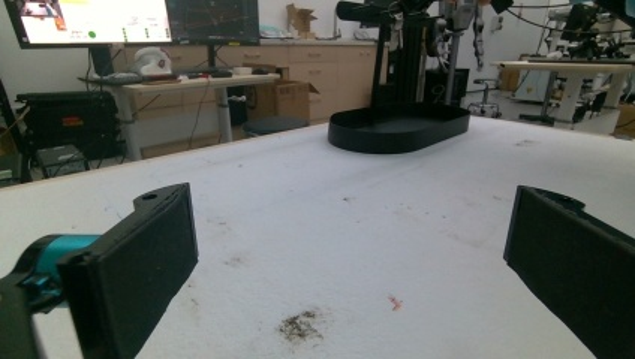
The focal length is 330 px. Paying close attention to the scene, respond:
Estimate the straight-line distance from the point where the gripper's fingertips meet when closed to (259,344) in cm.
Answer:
9.5

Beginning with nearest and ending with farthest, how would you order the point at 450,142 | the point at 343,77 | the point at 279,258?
the point at 279,258, the point at 450,142, the point at 343,77

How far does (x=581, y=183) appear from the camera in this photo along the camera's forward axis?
1.154ft

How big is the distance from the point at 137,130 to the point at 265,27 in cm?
157.4

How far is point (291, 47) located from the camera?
2.77 m

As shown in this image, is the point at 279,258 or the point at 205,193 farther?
the point at 205,193

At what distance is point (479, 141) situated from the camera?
50.1 centimetres

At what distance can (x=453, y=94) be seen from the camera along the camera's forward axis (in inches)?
162.94

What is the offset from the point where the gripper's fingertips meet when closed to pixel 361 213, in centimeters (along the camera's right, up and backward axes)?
(2.9, -2.2, -17.2)

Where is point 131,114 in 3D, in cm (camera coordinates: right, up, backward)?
(-93.4, 32.7, -161.6)

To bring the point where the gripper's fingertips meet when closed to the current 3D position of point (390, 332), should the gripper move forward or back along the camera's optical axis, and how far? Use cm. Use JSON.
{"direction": "forward", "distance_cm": 5.2}

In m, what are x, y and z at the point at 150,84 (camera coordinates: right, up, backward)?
(-0.696, 0.396, -1.346)

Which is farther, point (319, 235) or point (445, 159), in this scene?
point (445, 159)

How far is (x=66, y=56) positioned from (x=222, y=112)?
4.791 feet

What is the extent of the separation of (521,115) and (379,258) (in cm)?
410.3

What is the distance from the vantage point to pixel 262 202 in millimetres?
304

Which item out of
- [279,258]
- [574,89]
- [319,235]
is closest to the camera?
[279,258]

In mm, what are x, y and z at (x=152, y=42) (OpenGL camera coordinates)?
(-804, 665, -1565)

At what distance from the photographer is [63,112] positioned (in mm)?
2179

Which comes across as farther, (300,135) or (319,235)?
(300,135)

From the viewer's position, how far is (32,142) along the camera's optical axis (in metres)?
2.17

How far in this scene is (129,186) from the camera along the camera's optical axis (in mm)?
342

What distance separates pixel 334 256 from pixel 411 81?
199.7cm

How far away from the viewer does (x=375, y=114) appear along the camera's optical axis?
609 mm

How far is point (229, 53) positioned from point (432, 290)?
2.56 m

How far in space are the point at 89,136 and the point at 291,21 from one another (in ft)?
6.34

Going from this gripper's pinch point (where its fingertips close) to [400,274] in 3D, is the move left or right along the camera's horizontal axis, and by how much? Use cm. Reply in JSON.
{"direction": "right", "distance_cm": 4.4}
